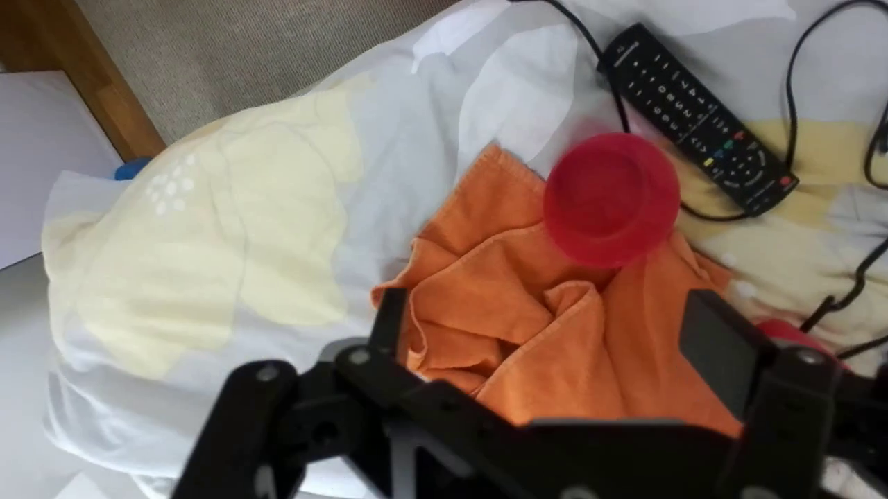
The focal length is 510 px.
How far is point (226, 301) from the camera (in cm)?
52.2
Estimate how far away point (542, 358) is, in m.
0.497
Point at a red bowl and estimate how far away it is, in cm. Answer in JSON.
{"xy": [610, 200], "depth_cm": 48.6}
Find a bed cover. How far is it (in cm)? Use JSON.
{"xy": [277, 228], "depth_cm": 50.2}
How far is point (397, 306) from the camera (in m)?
0.141
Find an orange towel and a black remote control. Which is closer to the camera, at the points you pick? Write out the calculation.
Orange towel: at (513, 291), depth ≈ 49.5 cm
Black remote control: at (698, 118), depth ≈ 44.4 cm
Compare the depths: 44.4 < 49.5
Closer to the camera: black remote control
